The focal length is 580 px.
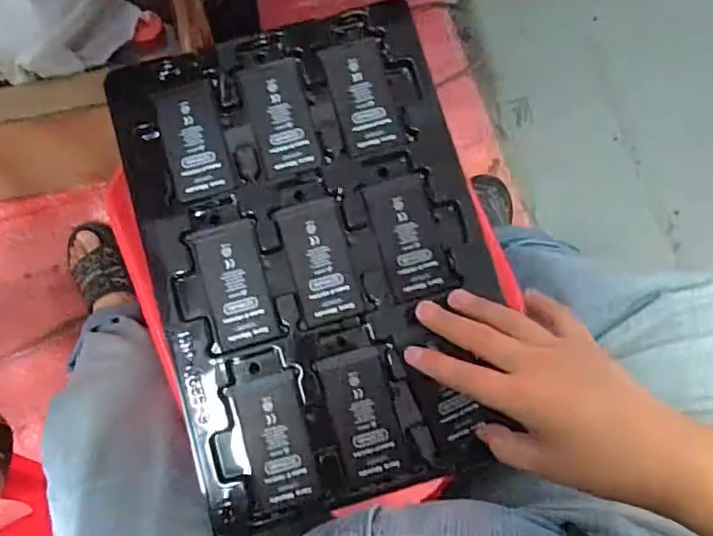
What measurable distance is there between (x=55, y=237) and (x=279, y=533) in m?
0.74

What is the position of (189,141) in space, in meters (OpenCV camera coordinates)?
(-0.118, -0.089, 0.405)

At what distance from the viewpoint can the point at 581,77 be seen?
1.04 m

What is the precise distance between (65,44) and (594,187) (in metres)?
0.84

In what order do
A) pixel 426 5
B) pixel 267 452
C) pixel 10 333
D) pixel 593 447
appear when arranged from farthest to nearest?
pixel 426 5 > pixel 10 333 > pixel 267 452 > pixel 593 447

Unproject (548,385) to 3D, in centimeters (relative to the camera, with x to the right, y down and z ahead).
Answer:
(10.6, 6.5, 32.8)

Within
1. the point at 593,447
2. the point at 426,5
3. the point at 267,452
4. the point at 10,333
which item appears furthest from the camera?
the point at 426,5

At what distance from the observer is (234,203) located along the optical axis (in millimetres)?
402

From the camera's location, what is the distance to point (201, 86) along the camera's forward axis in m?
0.41

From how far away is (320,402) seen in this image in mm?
387

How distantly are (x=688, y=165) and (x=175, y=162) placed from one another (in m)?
0.93

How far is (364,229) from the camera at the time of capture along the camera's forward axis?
1.336ft

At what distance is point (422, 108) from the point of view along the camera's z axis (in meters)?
0.42

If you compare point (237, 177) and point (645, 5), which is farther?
point (645, 5)

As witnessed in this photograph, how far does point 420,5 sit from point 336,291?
783mm

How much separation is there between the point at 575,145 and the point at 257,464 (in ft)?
2.86

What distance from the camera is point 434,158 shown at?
1.359 feet

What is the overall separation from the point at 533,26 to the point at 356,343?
0.88 metres

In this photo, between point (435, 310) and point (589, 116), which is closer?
point (435, 310)

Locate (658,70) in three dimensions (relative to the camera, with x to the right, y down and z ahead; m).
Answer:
(0.524, -0.344, 1.052)

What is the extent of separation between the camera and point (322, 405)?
38.7cm

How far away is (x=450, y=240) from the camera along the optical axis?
0.41 m

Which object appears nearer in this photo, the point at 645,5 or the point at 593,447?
the point at 593,447
